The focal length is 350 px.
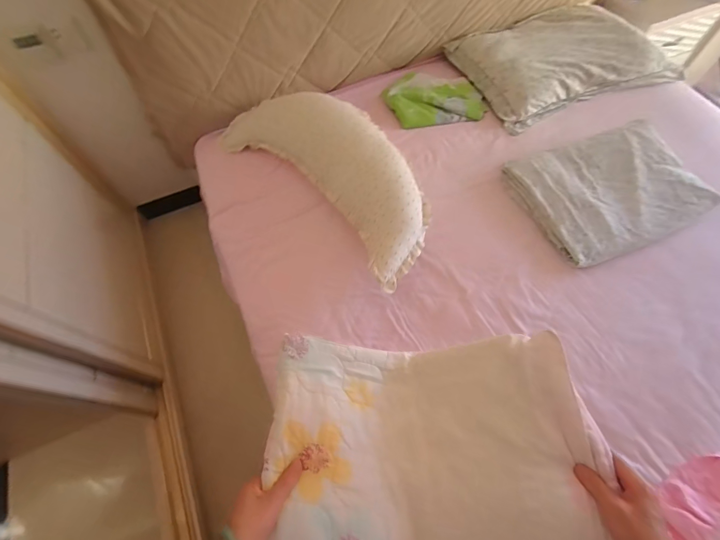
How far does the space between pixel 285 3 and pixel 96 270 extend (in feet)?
3.271

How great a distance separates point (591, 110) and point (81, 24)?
5.435ft

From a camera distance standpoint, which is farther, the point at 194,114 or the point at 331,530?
the point at 194,114

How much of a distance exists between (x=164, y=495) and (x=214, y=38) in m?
1.391

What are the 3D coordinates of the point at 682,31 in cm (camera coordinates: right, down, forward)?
(139.6, -103.3, 152.3)

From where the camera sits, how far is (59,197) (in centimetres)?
109.4

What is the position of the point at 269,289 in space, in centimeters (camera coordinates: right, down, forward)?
(-24.2, 5.2, 94.0)

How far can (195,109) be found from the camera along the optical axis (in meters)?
1.142

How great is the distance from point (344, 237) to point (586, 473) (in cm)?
74.6

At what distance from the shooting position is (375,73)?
1.320 metres

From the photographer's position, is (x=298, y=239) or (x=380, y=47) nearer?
(x=298, y=239)

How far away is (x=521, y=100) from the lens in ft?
3.925

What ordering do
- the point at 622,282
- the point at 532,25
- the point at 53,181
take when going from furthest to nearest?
1. the point at 532,25
2. the point at 53,181
3. the point at 622,282

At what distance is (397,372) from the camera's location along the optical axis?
590 millimetres

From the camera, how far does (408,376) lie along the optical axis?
0.585 metres

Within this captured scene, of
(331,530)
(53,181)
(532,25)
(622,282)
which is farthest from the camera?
(532,25)

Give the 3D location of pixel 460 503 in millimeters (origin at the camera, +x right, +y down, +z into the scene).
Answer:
(132, 308, 465)

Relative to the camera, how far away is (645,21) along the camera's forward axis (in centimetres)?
147.4

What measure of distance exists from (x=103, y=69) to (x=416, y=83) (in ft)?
3.384

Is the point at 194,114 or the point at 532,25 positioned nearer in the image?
the point at 194,114

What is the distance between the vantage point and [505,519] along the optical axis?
43.9 cm

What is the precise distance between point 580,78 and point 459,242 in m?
0.827

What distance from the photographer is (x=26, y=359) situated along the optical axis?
75.1 centimetres
